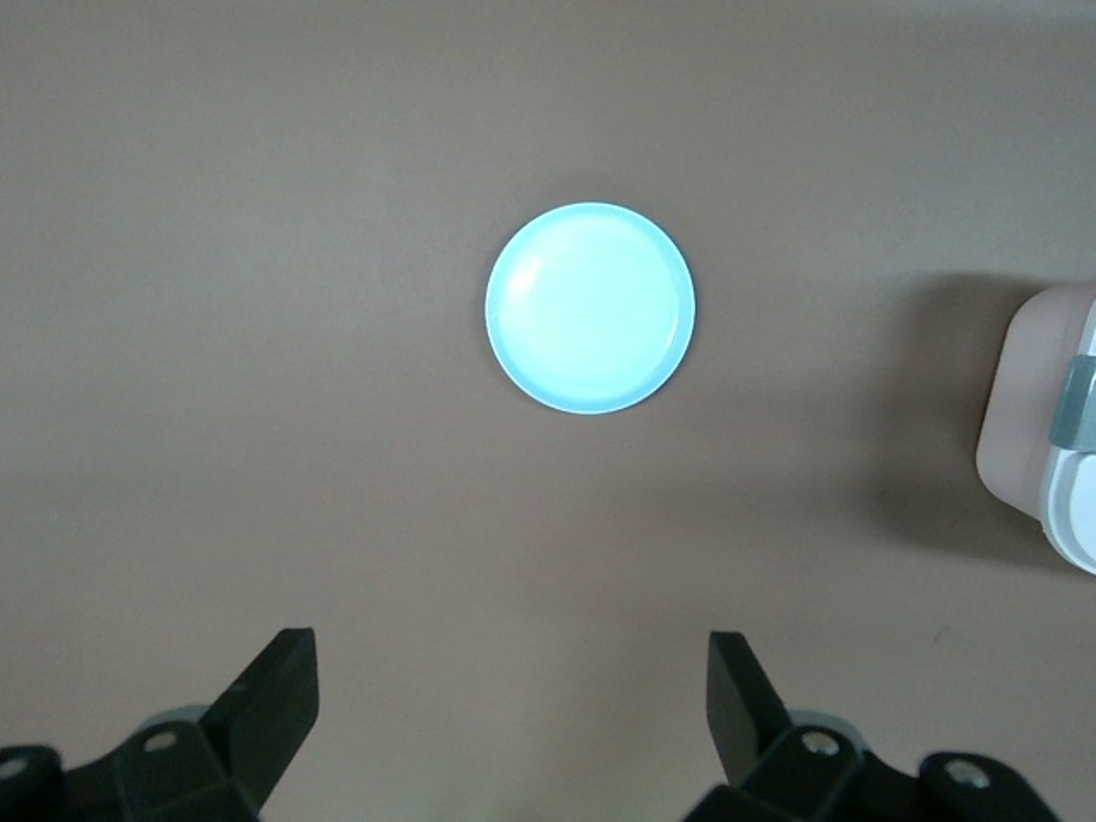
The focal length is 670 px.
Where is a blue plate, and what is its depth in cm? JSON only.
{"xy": [591, 300], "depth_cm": 60.0}
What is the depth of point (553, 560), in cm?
64.4
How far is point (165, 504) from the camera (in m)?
0.656
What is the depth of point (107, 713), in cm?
69.3
